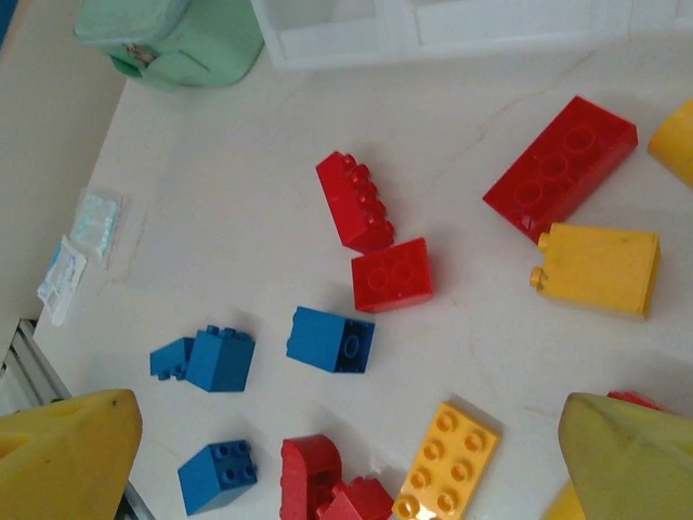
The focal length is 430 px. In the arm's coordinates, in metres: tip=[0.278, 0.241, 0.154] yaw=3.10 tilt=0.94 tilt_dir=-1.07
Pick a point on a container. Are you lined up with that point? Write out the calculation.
Container: pixel (167, 43)
Going straight down, the gripper lands at: (521, 401)
Offset right in the picture ~ -0.244 m
Offset up in the picture ~ 0.295 m
Picture right, in the arm's axes = (cos(yaw), sin(yaw)) = (cos(3.10), sin(3.10)) = (-0.999, 0.042)
Picture up, in the arm's axes = (-sin(yaw), cos(yaw)) = (-0.042, -0.999)
Move = offset right * picture right + offset up * picture up = -0.244 * (-0.999, 0.042) + 0.295 * (-0.042, -0.999) = (0.231, -0.305) m
New position = tip + move = (0.278, 0.241) + (0.231, -0.305) = (0.509, -0.064) m
Distance to move = sqrt(0.231**2 + (-0.305)**2) = 0.383 m
Lined up (within 0.02 m)? 0.383 >= 0.02, so no
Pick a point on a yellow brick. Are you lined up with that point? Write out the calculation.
Yellow brick: pixel (458, 446)
Going straight down, the gripper lands at: (521, 401)
Offset right in the picture ~ -0.029 m
Offset up in the picture ~ -0.021 m
Picture right, in the arm's axes = (cos(yaw), sin(yaw)) = (cos(3.10), sin(3.10)) = (-0.999, 0.042)
Picture up, in the arm's axes = (-sin(yaw), cos(yaw)) = (-0.042, -0.999)
Move = offset right * picture right + offset up * picture up = -0.029 * (-0.999, 0.042) + (-0.021) * (-0.042, -0.999) = (0.030, 0.020) m
New position = tip + move = (0.278, 0.241) + (0.030, 0.020) = (0.308, 0.261) m
Distance to move = sqrt(0.030**2 + 0.020**2) = 0.036 m
Lined up (within 0.02 m)? 0.036 >= 0.02, so no
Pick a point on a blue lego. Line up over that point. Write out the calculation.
Blue lego: pixel (330, 341)
Going straight down, the gripper lands at: (521, 401)
Offset right in the picture ~ -0.091 m
Offset up in the picture ~ 0.031 m
Picture right, in the arm's axes = (cos(yaw), sin(yaw)) = (cos(3.10), sin(3.10)) = (-0.999, 0.042)
Picture up, in the arm's axes = (-sin(yaw), cos(yaw)) = (-0.042, -0.999)
Move = offset right * picture right + offset up * picture up = -0.091 * (-0.999, 0.042) + 0.031 * (-0.042, -0.999) = (0.090, -0.035) m
New position = tip + move = (0.278, 0.241) + (0.090, -0.035) = (0.368, 0.206) m
Distance to move = sqrt(0.090**2 + (-0.035)**2) = 0.097 m
Lined up before moving (within 0.02 m)? 0.097 >= 0.02, so no
